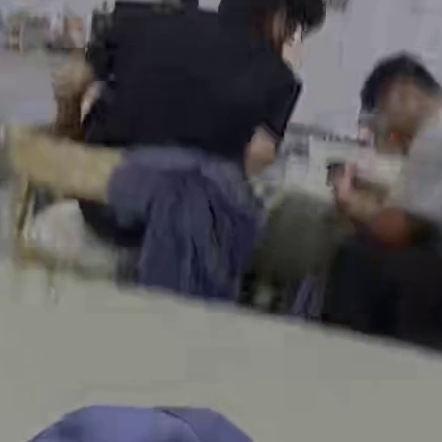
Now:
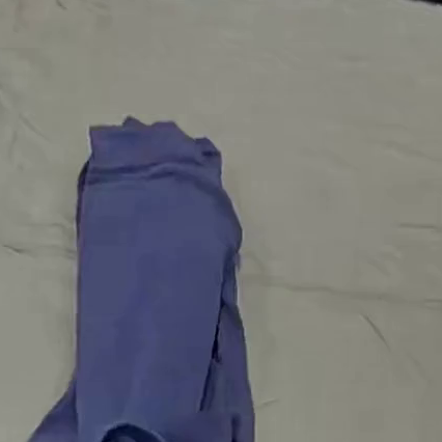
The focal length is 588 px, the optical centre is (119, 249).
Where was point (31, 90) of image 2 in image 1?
[1, 438]
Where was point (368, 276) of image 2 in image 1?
out of view
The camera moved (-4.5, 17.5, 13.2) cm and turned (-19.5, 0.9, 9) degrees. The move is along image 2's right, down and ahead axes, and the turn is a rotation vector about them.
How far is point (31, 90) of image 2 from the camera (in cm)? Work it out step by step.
In image 1: (1, 438)
Lens distortion: too large to triangulate
Estimated depth: about 59.5 cm
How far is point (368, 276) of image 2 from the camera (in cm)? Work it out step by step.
In image 1: out of view, so can't triangulate
Estimated depth: about 38.6 cm
